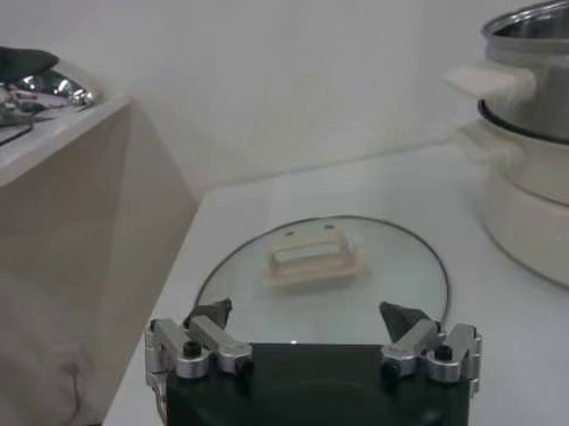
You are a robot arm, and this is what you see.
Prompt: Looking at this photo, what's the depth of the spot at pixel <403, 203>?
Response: Approximately 0.534 m

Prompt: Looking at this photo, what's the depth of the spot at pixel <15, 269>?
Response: Approximately 0.850 m

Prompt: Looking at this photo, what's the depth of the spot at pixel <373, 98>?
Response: Approximately 0.637 m

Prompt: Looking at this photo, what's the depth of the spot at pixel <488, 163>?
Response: Approximately 0.336 m

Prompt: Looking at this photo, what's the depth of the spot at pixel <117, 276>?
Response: Approximately 0.850 m

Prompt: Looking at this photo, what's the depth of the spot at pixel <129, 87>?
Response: Approximately 0.644 m

